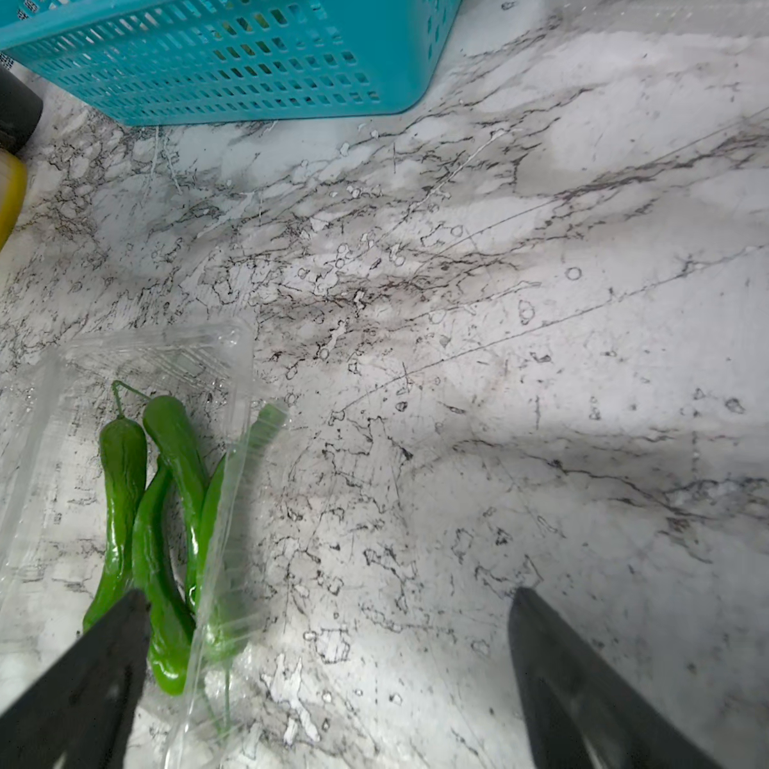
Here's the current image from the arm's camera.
For alignment with the teal basket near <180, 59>, what lateral step should the arm take, in cm?

left 8.8cm

Euclidean distance, fingertips → the container near <39, 572>, in cm?

24.9cm

If the gripper were to line up with the gripped pepper near <120, 444>, would it shift left or right?

left

Is moving up or moving down in the wrist cam view what aims the gripper at the teal basket?

up

Along the approach vector, what's the offset from the TCP to the gripped pepper near <120, 444>, in cm?

12.2cm

how far till the fingertips are even with the teal basket
Give it in cm.

23.4cm

